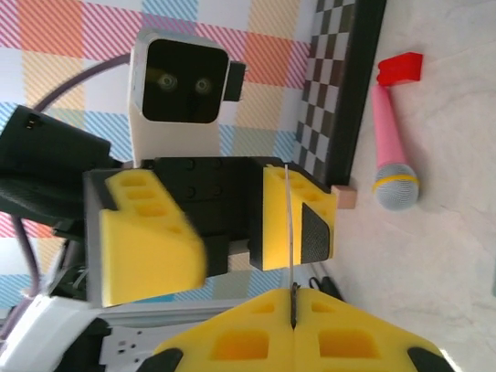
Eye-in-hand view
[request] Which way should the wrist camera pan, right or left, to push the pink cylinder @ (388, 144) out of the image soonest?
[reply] left
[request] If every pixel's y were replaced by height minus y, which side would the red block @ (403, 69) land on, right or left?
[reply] right
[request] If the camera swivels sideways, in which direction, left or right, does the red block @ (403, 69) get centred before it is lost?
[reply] right
